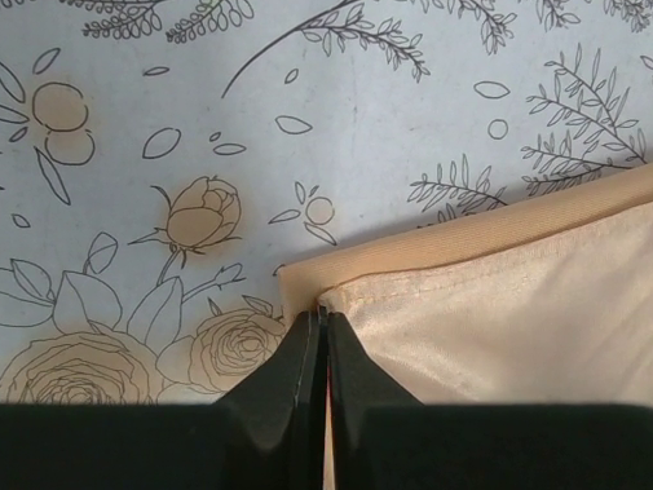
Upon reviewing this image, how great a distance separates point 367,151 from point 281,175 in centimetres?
2.3

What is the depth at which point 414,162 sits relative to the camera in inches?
5.85

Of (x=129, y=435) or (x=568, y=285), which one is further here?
(x=568, y=285)

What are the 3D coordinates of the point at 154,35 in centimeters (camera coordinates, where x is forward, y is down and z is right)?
(11.6, -4.4, -3.6)

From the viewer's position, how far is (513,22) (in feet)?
0.47

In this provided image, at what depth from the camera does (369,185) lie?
14.6 cm

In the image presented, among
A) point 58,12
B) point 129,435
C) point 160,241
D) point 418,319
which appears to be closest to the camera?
point 129,435

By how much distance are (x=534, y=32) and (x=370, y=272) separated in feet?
0.25

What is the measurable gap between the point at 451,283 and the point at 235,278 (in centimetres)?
6.4

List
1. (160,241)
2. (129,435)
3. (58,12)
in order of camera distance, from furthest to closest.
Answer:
(160,241)
(58,12)
(129,435)

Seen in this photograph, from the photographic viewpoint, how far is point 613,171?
17.4 cm

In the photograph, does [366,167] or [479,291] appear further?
[479,291]

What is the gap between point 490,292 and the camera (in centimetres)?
17.0

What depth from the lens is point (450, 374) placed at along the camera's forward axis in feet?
0.58

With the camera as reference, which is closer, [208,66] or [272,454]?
[272,454]

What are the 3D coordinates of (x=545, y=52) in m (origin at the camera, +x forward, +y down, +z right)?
(0.150, -0.052, 0.060)

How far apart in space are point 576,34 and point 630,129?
3.9cm

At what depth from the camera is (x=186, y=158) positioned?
128 millimetres

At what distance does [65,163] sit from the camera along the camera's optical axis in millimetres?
119

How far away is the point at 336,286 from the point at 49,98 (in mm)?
81

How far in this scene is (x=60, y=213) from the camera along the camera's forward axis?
0.402ft

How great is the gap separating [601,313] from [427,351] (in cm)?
6.9

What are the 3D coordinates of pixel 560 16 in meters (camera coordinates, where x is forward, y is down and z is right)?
(0.148, -0.061, 0.063)
